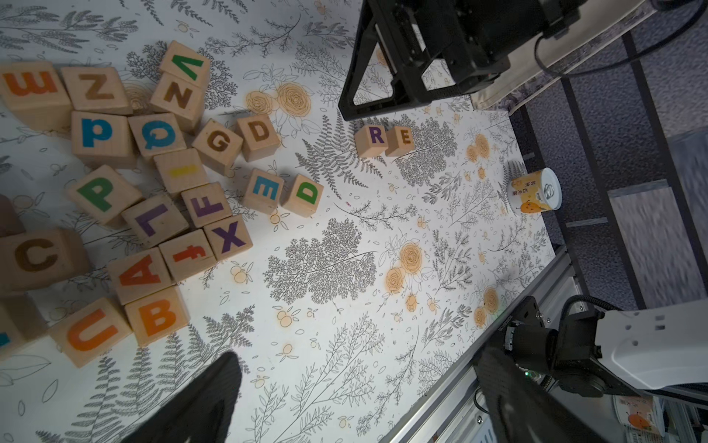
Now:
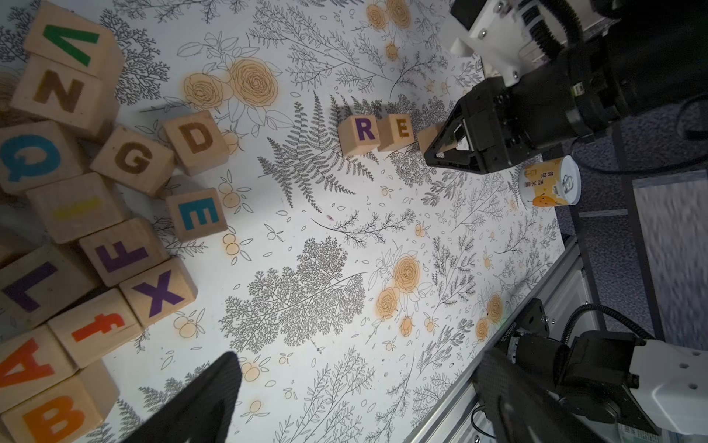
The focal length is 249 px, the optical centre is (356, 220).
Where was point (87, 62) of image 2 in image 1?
[195, 78]
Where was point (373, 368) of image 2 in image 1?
[383, 334]
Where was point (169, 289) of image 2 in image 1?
[236, 235]
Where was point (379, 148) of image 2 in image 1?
[387, 153]
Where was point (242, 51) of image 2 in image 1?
[286, 77]
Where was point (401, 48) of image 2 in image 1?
hidden
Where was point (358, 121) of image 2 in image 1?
[371, 129]
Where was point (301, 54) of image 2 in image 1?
[327, 81]
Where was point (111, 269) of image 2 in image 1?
[199, 215]
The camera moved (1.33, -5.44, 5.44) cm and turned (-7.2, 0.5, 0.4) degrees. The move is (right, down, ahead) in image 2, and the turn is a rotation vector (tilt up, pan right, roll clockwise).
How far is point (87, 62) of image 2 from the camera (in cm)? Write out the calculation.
Match in image 1: (195, 78)
Lens distortion: small, but non-square pixels can throw off triangulation
Depth by eye: about 14.2 cm
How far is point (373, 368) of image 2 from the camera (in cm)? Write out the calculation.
Match in image 1: (383, 334)
Lens distortion: small, but non-square pixels can throw off triangulation
Depth by eye: about 26.1 cm
